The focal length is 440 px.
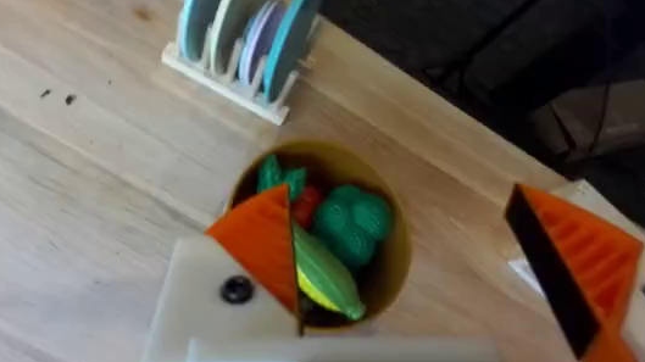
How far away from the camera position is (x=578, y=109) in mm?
1893

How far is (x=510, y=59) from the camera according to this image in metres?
1.98

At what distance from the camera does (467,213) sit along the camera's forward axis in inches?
18.96

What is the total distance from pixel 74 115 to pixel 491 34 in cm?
138.1

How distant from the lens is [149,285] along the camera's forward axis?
0.34 m

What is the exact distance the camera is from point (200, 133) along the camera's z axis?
0.40 meters

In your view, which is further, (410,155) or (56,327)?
(410,155)

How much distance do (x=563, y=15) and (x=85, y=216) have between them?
8.062 ft

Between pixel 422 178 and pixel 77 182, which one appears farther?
pixel 422 178

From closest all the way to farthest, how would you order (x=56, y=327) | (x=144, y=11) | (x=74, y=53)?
(x=56, y=327), (x=74, y=53), (x=144, y=11)

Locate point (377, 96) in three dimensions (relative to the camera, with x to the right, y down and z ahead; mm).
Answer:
(60, -92, 490)

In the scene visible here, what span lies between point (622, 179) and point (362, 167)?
2.13m

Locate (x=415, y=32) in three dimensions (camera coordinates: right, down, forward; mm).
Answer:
(378, -610, 1850)

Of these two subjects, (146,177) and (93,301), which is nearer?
(93,301)

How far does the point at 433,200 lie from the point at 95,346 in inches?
13.29

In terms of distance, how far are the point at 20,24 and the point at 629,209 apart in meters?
2.28

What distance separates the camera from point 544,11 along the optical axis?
2.18 m

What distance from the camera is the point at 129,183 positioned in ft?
1.20

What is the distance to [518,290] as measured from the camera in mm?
472

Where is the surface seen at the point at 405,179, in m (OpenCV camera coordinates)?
(0.086, -0.001, 0.467)

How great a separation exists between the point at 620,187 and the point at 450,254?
76.76 inches

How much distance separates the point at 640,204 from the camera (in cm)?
202.8

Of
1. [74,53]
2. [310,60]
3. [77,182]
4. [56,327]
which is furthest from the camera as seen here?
[310,60]
